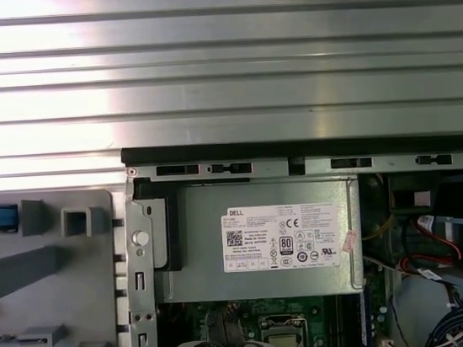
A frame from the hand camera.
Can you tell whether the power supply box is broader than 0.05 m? Yes.
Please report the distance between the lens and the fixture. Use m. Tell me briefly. Somewhere near 0.342 m.
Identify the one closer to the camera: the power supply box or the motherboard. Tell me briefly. The power supply box is closer.
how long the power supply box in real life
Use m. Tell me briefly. It comes to about 0.111 m.
